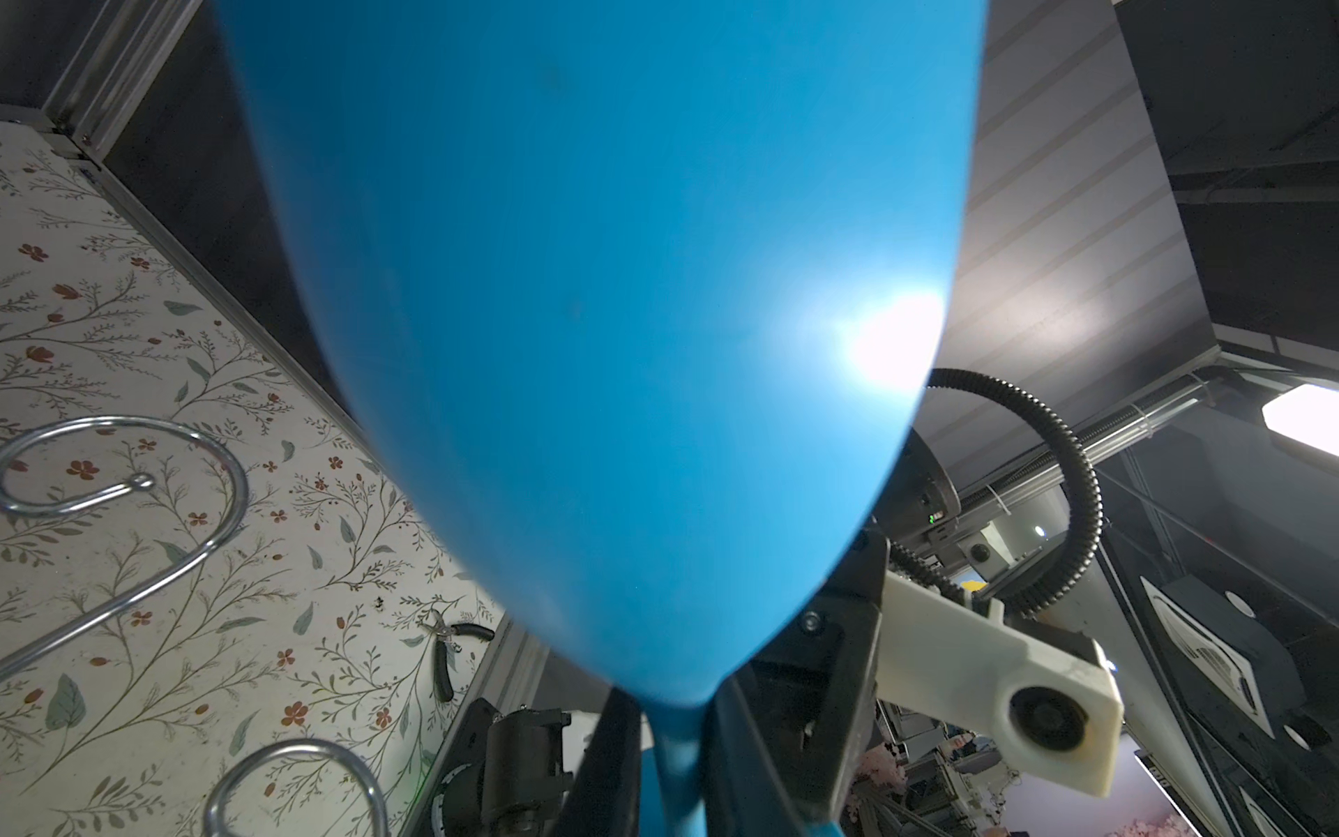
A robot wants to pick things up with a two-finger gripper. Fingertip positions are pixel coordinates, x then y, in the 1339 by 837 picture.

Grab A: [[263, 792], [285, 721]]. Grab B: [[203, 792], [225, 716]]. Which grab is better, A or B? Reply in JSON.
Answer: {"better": "A", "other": "finger_hits_object"}

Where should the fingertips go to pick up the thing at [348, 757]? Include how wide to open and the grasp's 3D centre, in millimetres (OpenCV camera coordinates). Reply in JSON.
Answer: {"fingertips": [[295, 777], [298, 723]], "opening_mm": 37, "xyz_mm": [-311, 258, 391]}

